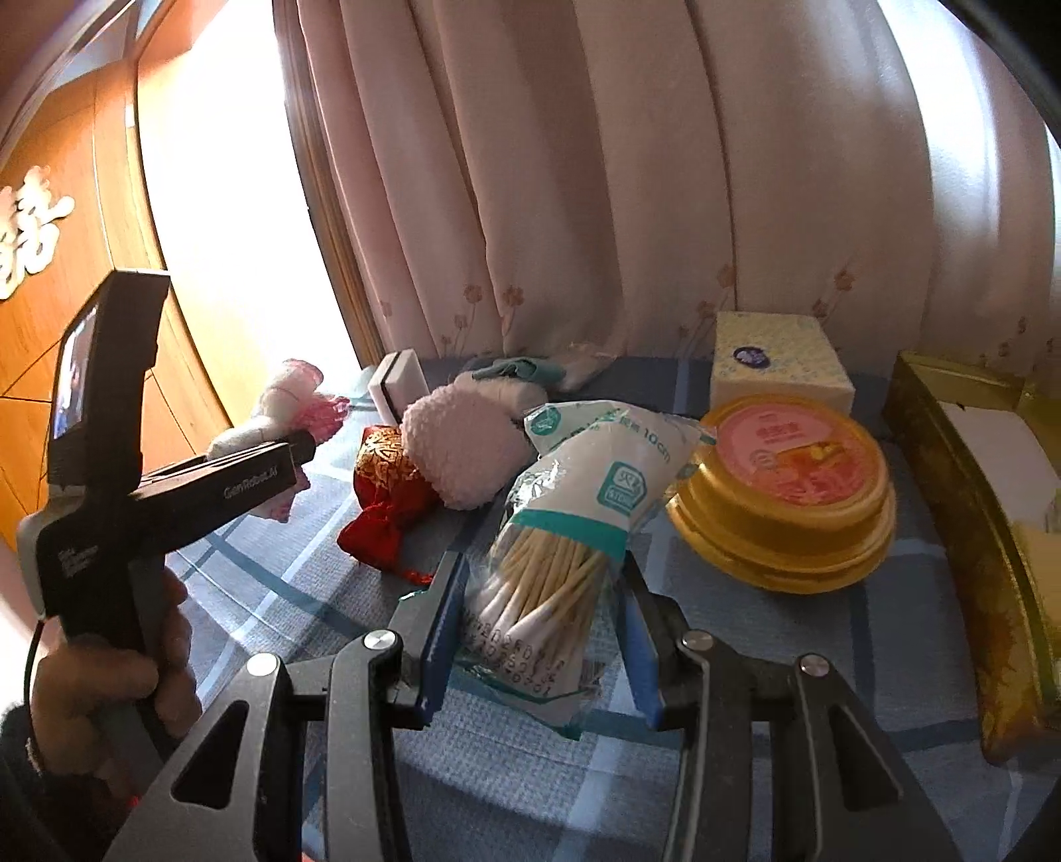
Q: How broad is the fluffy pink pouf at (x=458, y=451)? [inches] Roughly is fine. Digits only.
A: 2
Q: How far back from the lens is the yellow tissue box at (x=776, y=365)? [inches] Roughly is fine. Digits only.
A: 8
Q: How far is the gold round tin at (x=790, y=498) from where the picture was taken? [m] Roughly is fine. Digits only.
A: 0.13
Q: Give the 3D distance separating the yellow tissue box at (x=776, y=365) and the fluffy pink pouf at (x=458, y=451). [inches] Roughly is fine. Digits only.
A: 7
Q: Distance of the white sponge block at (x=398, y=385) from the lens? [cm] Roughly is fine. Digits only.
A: 29
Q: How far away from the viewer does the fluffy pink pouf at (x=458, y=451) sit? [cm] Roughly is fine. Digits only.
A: 21
